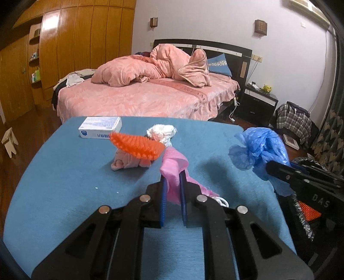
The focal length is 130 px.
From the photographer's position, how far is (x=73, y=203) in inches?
5.96

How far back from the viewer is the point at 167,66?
1.045 m

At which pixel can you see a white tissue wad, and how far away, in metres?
(162, 132), 0.272 metres

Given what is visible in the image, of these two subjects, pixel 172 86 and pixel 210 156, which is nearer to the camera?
pixel 210 156

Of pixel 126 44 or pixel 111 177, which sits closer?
pixel 111 177

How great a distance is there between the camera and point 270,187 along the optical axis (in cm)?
21.6

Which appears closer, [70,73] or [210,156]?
[210,156]

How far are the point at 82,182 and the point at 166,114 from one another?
452 mm

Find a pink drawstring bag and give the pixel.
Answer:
[173,166]

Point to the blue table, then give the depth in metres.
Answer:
(64,183), 0.175 metres

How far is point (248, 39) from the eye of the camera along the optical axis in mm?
1304

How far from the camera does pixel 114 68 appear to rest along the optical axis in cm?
75.8

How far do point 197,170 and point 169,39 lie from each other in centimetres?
274.8

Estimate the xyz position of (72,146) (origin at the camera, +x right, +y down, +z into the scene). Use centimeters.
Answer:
(-24.6, 1.2, 25.5)

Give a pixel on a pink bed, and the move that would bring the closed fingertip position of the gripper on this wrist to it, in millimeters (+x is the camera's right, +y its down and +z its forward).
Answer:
(146, 97), offset (-142, -271, 537)

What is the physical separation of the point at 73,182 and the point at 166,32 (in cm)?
294.5

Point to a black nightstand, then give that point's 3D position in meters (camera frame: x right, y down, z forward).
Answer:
[258, 103], at (1.110, -0.496, 1.418)

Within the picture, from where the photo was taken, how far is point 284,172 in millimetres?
108

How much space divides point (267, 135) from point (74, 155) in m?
0.366

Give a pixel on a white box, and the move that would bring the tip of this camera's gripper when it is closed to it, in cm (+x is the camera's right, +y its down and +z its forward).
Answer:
(100, 127), offset (-16.9, -6.8, 14.3)

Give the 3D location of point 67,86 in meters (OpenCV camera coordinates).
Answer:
(-1.066, -0.560, 0.926)

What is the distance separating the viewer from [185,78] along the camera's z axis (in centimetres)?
91.6

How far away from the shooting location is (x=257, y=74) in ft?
4.981
